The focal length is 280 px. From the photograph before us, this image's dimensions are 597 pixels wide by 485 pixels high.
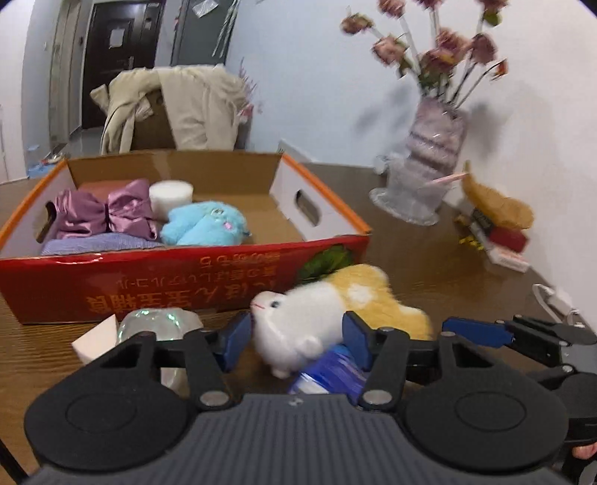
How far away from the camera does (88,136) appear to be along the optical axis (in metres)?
2.909

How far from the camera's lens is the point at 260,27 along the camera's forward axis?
1.566m

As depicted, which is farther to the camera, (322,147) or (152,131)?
(322,147)

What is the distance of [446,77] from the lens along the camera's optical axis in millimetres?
454

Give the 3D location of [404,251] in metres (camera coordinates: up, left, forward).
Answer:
(-0.004, -0.155, 0.382)

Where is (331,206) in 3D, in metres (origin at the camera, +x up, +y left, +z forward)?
(0.045, -0.036, 0.294)

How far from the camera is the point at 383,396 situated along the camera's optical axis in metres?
0.060

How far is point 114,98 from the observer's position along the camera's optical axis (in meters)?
0.713

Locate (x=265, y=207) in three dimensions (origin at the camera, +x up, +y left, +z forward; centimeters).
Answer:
(5.8, 4.7, 39.6)

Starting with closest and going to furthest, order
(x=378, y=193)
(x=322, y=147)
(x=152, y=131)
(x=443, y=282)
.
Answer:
(x=443, y=282)
(x=378, y=193)
(x=152, y=131)
(x=322, y=147)

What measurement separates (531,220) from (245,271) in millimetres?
515

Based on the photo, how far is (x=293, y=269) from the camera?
0.223m

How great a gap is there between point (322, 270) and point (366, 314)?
0.064 metres

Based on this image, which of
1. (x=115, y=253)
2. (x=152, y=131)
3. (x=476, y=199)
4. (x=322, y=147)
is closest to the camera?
(x=115, y=253)

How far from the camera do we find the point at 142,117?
2.601 ft

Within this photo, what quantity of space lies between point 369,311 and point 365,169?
22.80 inches

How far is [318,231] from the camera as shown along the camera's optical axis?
31.8cm

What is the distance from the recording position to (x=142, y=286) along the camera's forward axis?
0.577ft

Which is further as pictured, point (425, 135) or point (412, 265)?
point (425, 135)

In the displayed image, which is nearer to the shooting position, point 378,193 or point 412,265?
point 412,265

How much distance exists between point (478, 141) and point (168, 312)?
0.727 metres

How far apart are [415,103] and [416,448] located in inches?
34.18

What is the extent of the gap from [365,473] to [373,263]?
31.6 cm
